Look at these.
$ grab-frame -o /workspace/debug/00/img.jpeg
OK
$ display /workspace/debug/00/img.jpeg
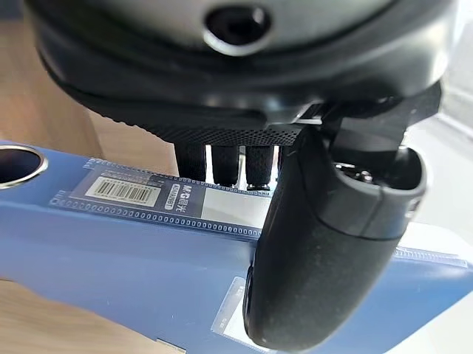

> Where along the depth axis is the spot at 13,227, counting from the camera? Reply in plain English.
That's 108 millimeters.
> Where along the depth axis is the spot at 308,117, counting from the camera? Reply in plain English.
Depth: 69 millimeters.
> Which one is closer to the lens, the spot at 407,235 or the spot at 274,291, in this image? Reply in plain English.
The nearer one is the spot at 274,291.
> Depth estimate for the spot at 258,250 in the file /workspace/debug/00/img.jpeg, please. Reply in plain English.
Estimated at 86 millimeters.
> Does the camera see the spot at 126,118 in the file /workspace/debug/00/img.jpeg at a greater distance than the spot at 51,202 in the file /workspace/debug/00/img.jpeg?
no
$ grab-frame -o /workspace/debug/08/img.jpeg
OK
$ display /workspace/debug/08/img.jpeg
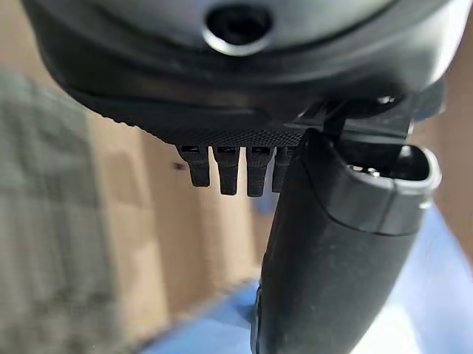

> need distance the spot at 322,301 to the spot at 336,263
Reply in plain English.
It comes to 15 millimeters.
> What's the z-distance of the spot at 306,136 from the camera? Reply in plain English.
Looks like 64 millimeters.
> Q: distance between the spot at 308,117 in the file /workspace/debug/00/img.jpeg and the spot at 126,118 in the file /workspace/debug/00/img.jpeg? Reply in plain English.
Looks like 55 millimeters.
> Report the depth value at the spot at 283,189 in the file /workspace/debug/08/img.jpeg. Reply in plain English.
About 71 millimeters.
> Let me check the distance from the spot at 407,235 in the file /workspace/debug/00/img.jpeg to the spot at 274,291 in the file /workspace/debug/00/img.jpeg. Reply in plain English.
It comes to 89 millimeters.
